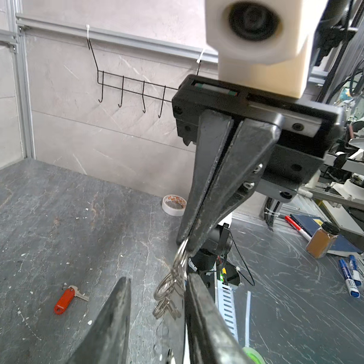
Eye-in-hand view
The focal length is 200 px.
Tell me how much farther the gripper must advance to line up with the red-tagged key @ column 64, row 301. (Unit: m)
about 0.194 metres
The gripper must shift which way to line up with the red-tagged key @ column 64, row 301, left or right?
left
